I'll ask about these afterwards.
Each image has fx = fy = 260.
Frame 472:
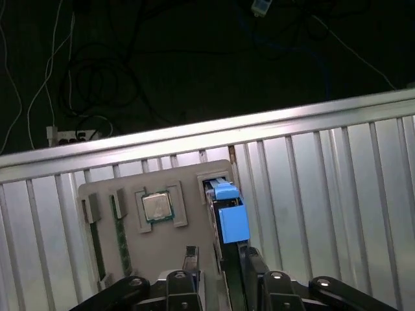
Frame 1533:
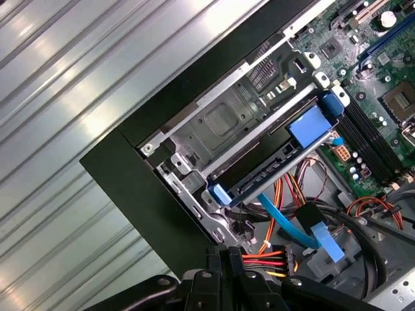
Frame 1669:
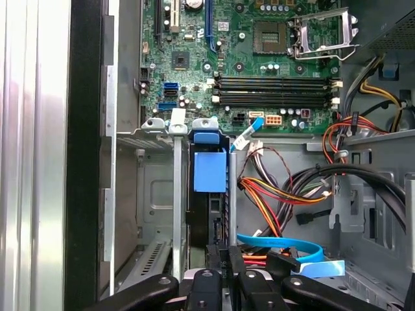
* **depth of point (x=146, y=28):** 31cm.
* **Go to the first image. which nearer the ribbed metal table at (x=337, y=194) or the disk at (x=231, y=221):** The disk.
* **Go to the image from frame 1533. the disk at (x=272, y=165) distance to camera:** 20cm.
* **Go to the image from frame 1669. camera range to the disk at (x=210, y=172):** 17cm.
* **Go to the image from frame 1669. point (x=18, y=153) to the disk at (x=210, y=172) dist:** 29cm.
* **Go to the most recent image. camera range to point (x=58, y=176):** 32cm.
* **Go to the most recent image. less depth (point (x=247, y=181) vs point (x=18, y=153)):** Point (x=247, y=181).
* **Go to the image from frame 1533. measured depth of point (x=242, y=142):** 19cm.
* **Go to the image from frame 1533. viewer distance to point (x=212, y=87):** 18cm.
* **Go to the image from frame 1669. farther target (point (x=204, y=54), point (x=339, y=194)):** Point (x=204, y=54).
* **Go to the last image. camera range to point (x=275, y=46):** 31cm.
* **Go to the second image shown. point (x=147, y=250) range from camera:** 36cm.
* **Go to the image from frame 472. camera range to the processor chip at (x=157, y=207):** 33cm.
